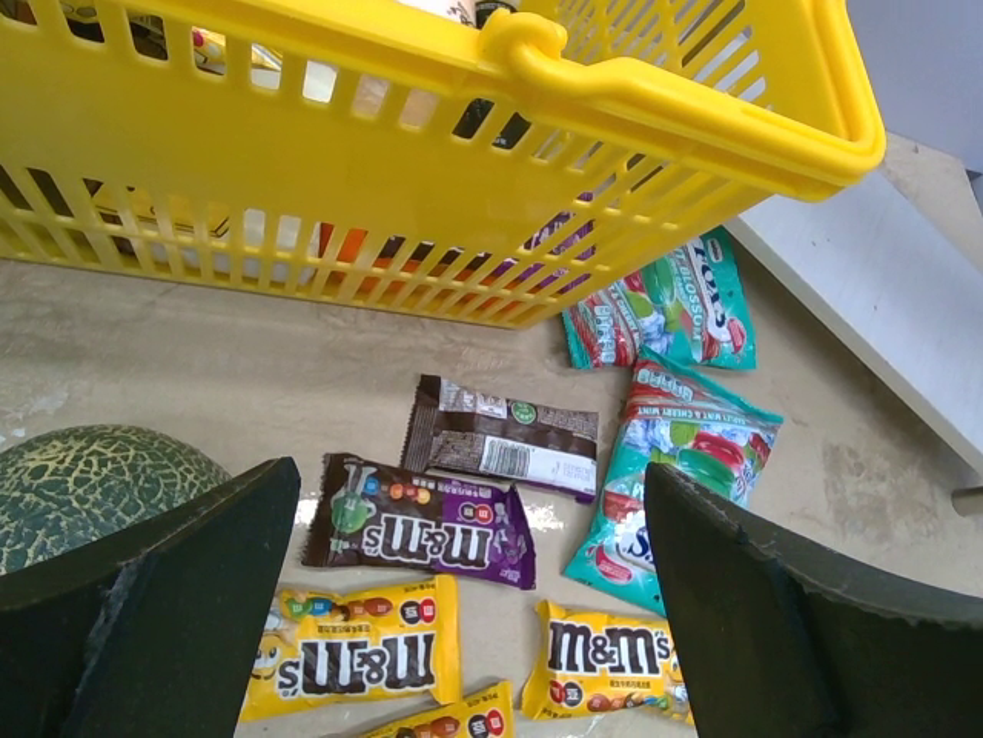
<question>With 11 centimetres more along my pointing direction, would I still be short of the purple packet at pixel x=418, y=531? Return a boolean.</question>
<answer>False</answer>
<question>With 20 centimetres more along my pointing direction, would I still be short of the yellow basket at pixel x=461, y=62? Return a boolean.</question>
<answer>False</answer>
<question>With 1 centimetre more along my pointing direction, would I still be short of the green melon? Return a boolean.</question>
<answer>True</answer>
<question>With 9.5 centimetres more along my pointing direction, would I still be short of the brown packet at pixel x=499, y=438? Return a boolean.</question>
<answer>True</answer>
